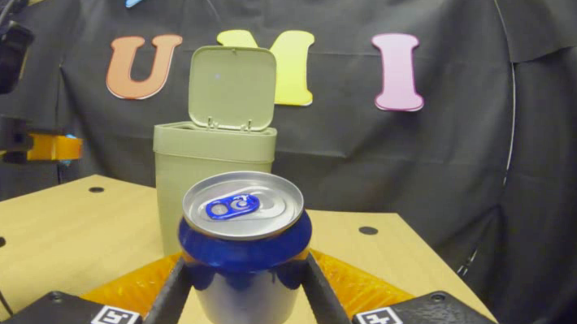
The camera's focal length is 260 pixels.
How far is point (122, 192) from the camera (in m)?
0.795
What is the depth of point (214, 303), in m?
0.105
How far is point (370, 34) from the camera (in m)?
0.748
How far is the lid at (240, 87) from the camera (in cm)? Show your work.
Physical span ≈ 19.1 cm
Opposite edges: (189, 85), (275, 90)
Span in the image = √((275 − 189)² + (90 − 85)²) = 86 px
Distance = focal length × physical span / span in the image = 260 × 19.1 / 86 = 57.7 cm
